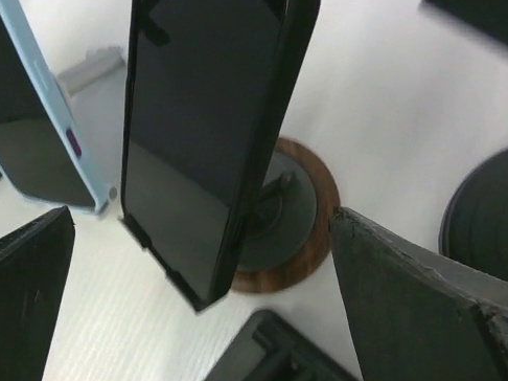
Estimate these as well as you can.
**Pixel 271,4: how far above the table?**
It's 5.9 inches up.

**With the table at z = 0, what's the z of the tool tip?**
The drop is 4.4 inches.

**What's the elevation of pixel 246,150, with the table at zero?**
Its height is 4.5 inches.

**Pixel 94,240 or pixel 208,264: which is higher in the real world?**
Pixel 208,264 is higher.

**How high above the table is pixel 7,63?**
It's 4.4 inches up.

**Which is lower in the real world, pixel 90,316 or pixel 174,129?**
Pixel 90,316 is lower.

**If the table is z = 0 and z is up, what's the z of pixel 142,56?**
Its height is 4.7 inches.

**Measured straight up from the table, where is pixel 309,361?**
Its height is 0.9 inches.

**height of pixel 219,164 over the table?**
Its height is 4.1 inches.

